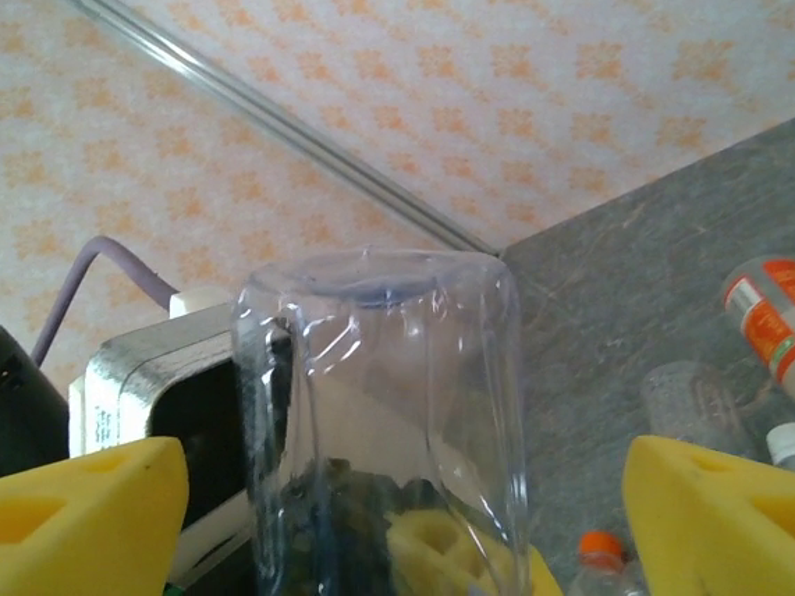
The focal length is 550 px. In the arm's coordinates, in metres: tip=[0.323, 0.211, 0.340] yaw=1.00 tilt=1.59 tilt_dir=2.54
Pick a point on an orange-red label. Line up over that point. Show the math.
Orange-red label: at (781, 325)
Where the gripper would land: below the picture
Offset right in the picture ≈ 0.051 m
Offset up in the picture ≈ 0.223 m
Picture right, in the arm's axes = (cos(yaw), sin(yaw)) = (cos(1.00), sin(1.00)) = (0.540, 0.841)
Picture up, in the arm's axes = (-sin(yaw), cos(yaw)) = (-0.841, 0.540)
Move = offset right × picture right + offset up × picture up = 0.051 × (0.540, 0.841) + 0.223 × (-0.841, 0.540) = (-0.160, 0.163) m
New position = tip + move = (0.323, 0.211) + (-0.160, 0.163) = (0.163, 0.374) m
Length of the move = √((-0.160)² + 0.163²) = 0.228 m
Lined up to begin with (within 0.02 m)? 0.228 ≥ 0.02, so no
